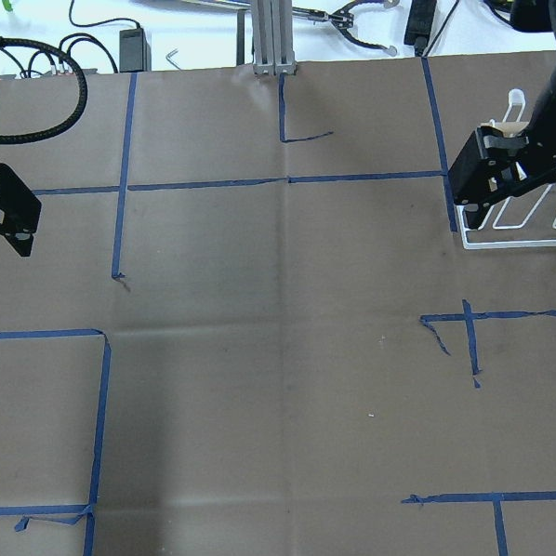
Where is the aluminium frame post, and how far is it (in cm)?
(271, 20), 97.5 cm
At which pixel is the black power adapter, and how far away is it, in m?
(136, 53), 1.194 m
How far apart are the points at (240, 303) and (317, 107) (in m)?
0.368
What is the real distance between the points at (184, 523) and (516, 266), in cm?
56.3
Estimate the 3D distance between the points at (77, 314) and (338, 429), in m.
0.395
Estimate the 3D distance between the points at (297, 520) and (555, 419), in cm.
34.4
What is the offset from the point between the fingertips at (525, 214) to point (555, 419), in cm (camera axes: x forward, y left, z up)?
27.1, -14.3, -20.5
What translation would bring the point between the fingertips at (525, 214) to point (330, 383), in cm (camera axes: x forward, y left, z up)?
30.7, 13.3, -16.3
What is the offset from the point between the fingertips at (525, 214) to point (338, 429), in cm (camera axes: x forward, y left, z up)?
28.7, 12.5, -21.9
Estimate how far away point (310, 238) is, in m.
0.939
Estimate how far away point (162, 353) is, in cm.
87.5
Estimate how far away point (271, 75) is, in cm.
105.8
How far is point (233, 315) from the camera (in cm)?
89.8
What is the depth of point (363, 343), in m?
0.868
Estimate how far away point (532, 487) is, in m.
0.775
